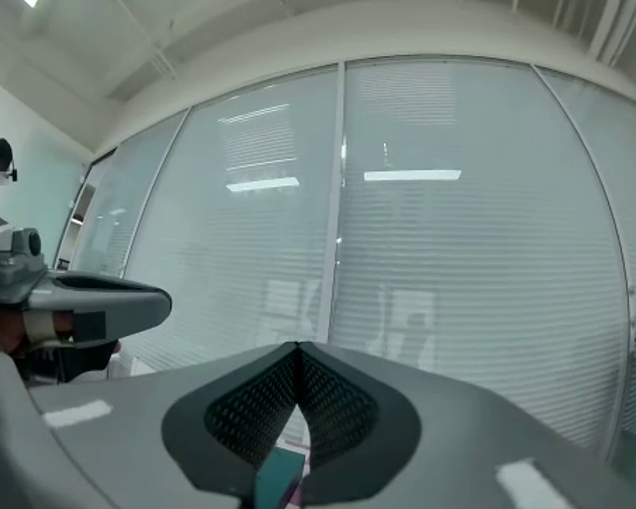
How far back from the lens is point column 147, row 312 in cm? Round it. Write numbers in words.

twelve centimetres

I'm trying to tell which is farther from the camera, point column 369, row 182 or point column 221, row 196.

point column 221, row 196

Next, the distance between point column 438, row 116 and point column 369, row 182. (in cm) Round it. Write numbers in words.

forty centimetres

